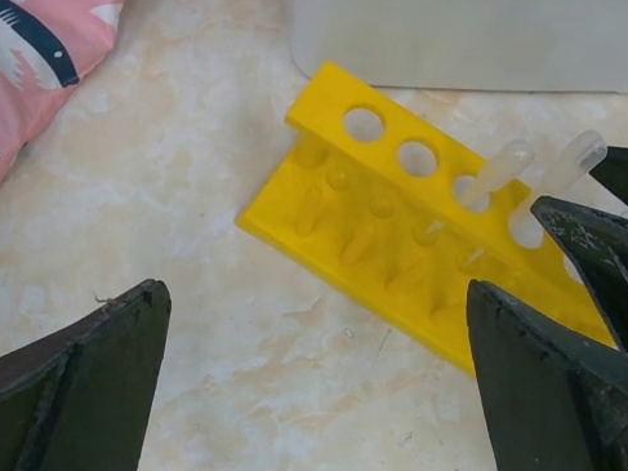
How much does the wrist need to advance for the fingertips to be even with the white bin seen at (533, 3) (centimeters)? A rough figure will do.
19 cm
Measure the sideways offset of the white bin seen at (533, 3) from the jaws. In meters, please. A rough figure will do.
0.11 m to the right
